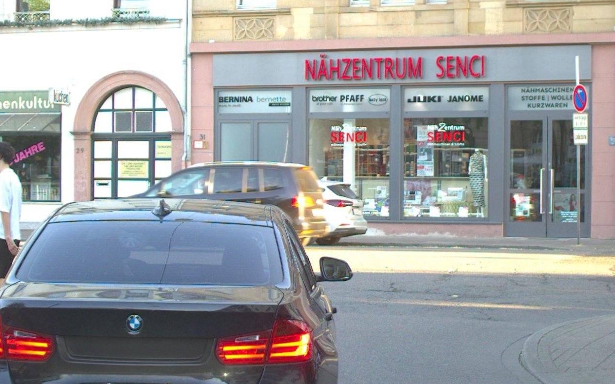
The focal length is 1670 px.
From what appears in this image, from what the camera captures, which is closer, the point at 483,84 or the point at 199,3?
the point at 483,84

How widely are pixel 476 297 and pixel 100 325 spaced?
13.7 meters

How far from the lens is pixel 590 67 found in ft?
124

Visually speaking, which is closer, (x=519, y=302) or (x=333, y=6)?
(x=519, y=302)

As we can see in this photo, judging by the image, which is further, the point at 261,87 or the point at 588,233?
the point at 261,87

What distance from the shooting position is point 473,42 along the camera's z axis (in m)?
38.5

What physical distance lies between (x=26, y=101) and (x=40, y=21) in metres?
2.06

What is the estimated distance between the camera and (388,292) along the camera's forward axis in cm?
2095

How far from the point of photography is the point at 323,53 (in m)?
40.0

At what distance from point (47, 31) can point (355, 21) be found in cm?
842

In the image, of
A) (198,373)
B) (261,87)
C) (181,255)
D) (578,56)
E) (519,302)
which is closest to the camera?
(198,373)

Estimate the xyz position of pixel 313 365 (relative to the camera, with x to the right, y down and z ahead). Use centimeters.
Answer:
(3, 75, 729)

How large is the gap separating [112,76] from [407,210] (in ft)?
27.7

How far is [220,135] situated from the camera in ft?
135

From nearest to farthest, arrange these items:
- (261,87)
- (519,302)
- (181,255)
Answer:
(181,255)
(519,302)
(261,87)

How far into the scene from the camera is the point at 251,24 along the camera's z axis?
40809 mm

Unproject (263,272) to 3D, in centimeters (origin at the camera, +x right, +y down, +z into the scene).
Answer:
(-21, 37, 778)

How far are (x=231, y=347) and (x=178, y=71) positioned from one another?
1365 inches

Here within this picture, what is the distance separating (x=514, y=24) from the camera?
38.4 m

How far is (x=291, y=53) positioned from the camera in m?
40.4

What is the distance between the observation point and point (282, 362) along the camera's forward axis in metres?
7.29

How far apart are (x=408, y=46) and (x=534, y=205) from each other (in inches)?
186

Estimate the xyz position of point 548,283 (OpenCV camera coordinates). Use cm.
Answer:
(325, 123, 2257)
